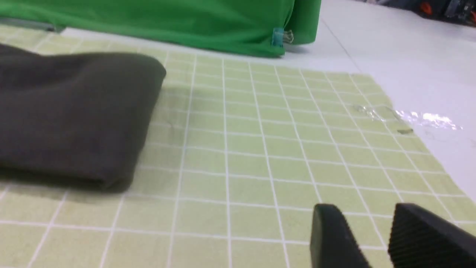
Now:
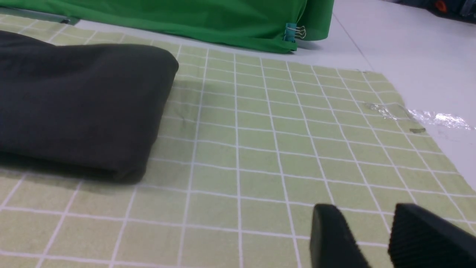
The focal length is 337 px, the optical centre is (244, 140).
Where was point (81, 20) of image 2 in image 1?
[67, 28]
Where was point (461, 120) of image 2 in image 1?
[448, 120]
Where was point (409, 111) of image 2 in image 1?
[397, 112]
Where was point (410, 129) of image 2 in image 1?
[398, 130]
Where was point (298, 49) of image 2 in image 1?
[286, 53]
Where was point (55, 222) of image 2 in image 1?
[40, 233]
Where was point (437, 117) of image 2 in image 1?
[424, 117]
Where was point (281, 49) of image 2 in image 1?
[269, 54]
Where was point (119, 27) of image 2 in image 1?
[106, 34]
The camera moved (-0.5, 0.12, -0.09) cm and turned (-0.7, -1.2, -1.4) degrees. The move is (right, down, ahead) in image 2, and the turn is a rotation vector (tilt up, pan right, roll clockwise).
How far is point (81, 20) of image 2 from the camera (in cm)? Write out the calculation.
In image 1: (67, 28)
Lens distortion: small
With the camera's turn undone = (67, 28) rotated by (0.7, 1.2, 1.4) degrees = (78, 20)
Parallax in x = 78 - 81 = -3 px, too small to triangulate
Estimated depth ≈ 60.2 cm
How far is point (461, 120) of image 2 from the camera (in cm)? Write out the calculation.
In image 1: (448, 120)
Lens distortion: small
With the camera's turn undone = (448, 120) rotated by (0.7, 1.2, 1.4) degrees = (458, 121)
Parallax in x = 458 - 461 = -3 px, too small to triangulate
Estimated depth ≈ 53.7 cm
